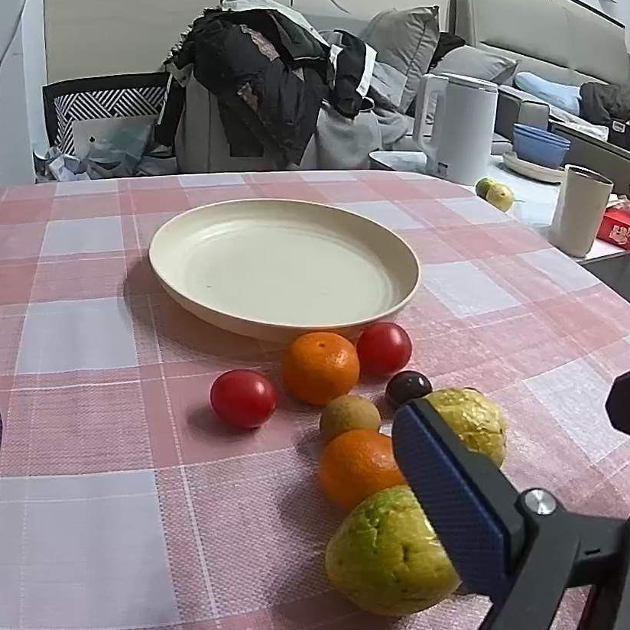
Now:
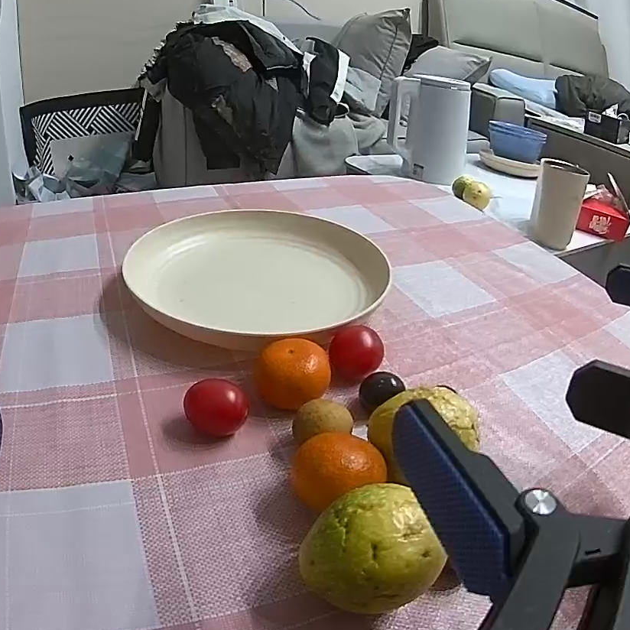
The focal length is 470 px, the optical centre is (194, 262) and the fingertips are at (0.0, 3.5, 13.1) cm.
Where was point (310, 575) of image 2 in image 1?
[337, 574]
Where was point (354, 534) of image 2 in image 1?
[386, 535]
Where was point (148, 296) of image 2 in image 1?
[175, 281]
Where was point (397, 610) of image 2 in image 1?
[418, 613]
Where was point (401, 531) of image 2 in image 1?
[431, 534]
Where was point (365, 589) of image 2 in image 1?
[393, 591]
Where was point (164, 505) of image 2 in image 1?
[187, 497]
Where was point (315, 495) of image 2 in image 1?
[343, 493]
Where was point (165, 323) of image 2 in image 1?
[192, 310]
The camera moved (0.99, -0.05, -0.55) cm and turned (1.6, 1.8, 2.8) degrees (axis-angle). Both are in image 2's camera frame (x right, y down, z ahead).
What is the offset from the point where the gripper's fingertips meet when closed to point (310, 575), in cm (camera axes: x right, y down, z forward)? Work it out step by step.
Same point in image 1: (337, 574)
Lens distortion: too large to triangulate
Estimated depth ≈ 13.4 cm
Right of the camera ≈ 4.1 cm
Down from the camera ≈ 11.0 cm
Offset = (right, down, depth) - fingertips = (4.1, 11.0, 13.4) - (0.0, 3.5, 13.1) = (4.1, 7.5, 0.3) cm
If I closed now, would that point be between the fingertips? no
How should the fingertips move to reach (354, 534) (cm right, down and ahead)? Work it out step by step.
Same point in image 1: (386, 535)
Lens distortion: too large to triangulate
Estimated depth ≈ 13.0 cm
Right of the camera ≈ 5.3 cm
Down from the camera ≈ 9.0 cm
Offset = (right, down, depth) - fingertips = (5.3, 9.0, 13.0) - (0.0, 3.5, 13.1) = (5.3, 5.5, -0.1) cm
If I closed now, would that point be between the fingertips? no
